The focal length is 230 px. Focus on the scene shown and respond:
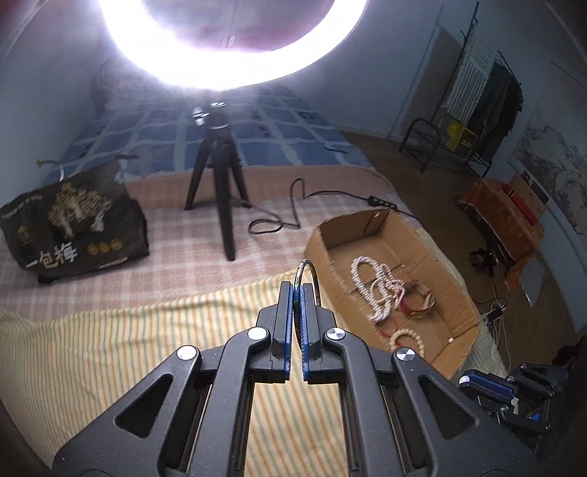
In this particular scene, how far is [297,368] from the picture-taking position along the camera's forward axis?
220 mm

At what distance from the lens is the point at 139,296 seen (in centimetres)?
22.8

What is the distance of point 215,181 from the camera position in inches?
10.21

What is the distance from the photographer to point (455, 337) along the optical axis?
10.44 inches

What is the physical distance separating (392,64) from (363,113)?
538mm

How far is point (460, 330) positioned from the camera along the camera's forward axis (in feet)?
0.852

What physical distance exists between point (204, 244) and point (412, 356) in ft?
0.987

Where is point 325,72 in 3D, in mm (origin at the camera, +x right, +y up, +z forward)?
(219, 1124, 1304)

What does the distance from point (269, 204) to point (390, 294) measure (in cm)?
25.1

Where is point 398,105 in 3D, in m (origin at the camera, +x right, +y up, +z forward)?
(0.935, 1.141, 1.650)

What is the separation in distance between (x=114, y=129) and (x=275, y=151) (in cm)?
56.9

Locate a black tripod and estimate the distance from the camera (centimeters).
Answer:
(220, 191), 26.4 centimeters

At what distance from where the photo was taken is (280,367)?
2.58 inches

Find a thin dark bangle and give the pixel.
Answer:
(313, 273)

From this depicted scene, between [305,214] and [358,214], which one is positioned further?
[305,214]

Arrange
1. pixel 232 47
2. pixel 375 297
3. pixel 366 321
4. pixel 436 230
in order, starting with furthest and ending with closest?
1. pixel 436 230
2. pixel 375 297
3. pixel 366 321
4. pixel 232 47

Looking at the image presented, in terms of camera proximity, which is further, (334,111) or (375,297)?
(334,111)

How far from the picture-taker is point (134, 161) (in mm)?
412

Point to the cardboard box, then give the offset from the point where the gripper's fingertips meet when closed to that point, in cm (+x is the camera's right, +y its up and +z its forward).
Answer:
[458, 290], offset (25.2, -5.5, 14.0)

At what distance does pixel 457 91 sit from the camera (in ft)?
3.845

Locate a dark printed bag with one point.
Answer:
[73, 227]
